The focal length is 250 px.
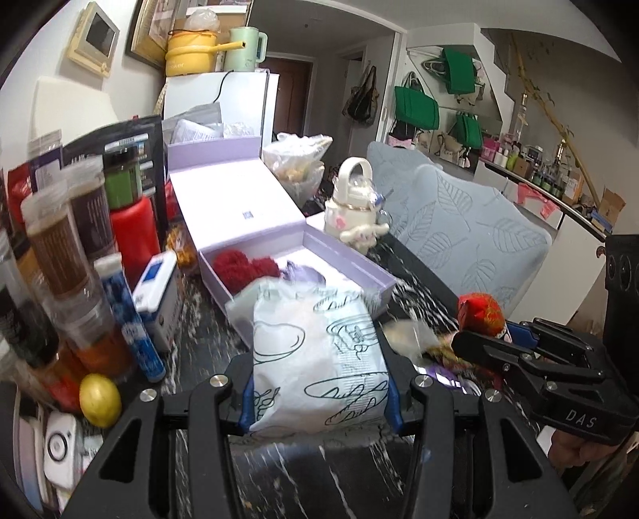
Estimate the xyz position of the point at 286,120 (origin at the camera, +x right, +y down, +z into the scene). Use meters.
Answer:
(-0.511, -2.377, 3.363)

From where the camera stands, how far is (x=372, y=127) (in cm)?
195.9

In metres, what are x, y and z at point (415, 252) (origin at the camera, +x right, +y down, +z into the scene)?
(0.271, -0.049, 0.647)

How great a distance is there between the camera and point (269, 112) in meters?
0.926

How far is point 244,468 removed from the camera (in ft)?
0.560

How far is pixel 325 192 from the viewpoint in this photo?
0.831m

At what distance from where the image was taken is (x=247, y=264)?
34.9cm

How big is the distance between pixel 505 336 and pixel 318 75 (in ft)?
13.446

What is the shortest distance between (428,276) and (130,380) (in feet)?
1.817

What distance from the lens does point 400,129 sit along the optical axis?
1.761 m

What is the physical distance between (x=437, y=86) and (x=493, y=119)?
65.2 centimetres

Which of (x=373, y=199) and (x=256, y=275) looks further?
(x=373, y=199)

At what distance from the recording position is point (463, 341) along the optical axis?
12.0 centimetres

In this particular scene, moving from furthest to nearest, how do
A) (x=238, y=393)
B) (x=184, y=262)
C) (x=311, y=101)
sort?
(x=311, y=101) > (x=184, y=262) > (x=238, y=393)

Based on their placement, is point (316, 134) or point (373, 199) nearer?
point (373, 199)

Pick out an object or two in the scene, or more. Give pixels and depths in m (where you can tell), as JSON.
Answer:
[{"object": "red packet", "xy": [481, 313], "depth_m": 0.113}, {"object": "white pouch", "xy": [316, 359], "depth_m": 0.080}, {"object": "lemon", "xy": [100, 399]}]

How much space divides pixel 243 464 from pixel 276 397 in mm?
187

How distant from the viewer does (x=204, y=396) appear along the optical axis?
0.066 m
